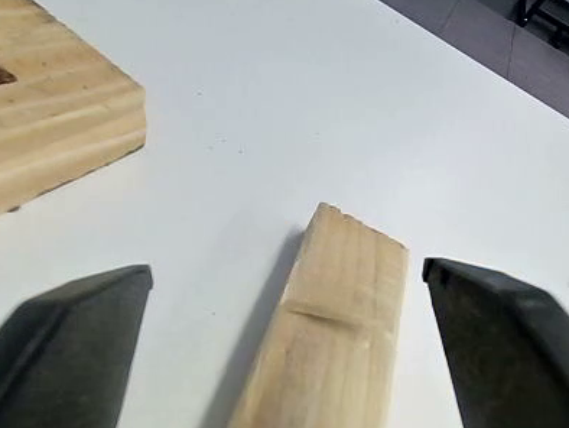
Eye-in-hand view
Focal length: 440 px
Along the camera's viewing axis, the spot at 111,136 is 0.162 m out.
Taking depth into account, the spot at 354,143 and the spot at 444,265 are 0.159 m apart.
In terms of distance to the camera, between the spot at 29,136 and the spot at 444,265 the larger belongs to the spot at 29,136.
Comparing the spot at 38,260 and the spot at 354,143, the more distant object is the spot at 354,143.
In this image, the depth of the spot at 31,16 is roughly 0.173 m.
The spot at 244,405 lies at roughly 0.109 m from the camera.
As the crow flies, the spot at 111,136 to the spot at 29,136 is 0.028 m.
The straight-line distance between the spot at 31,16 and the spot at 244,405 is 0.163 m.
